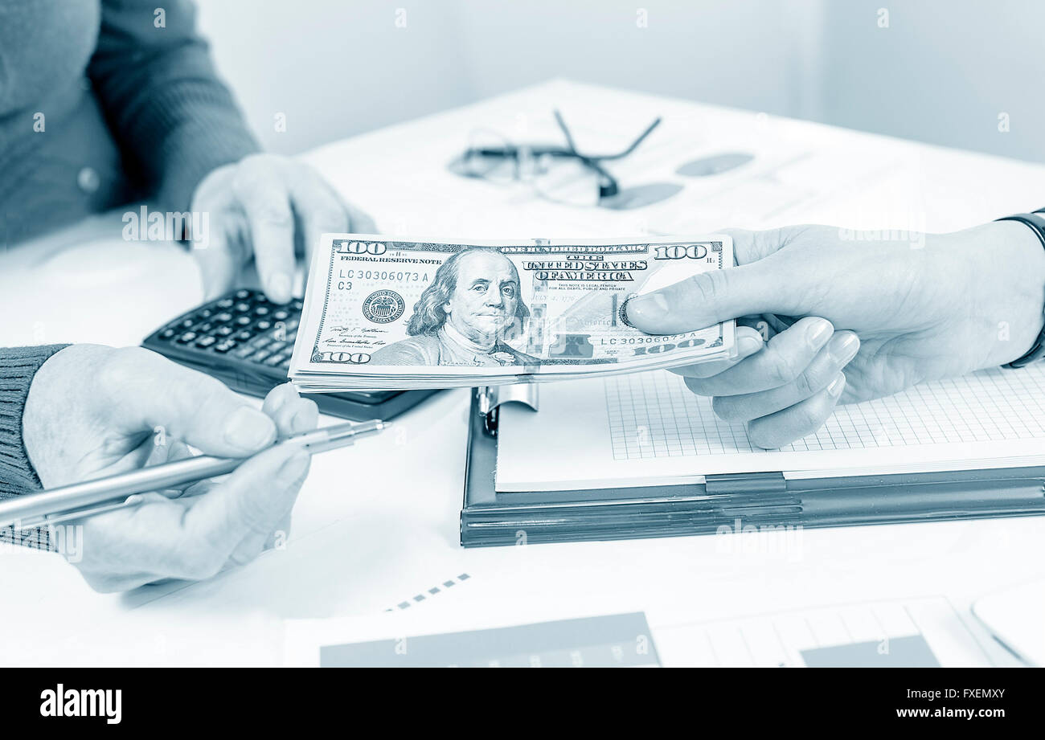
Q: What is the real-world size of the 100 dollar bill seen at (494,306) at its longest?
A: around 6.2 in
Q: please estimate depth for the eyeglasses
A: around 31.9 in
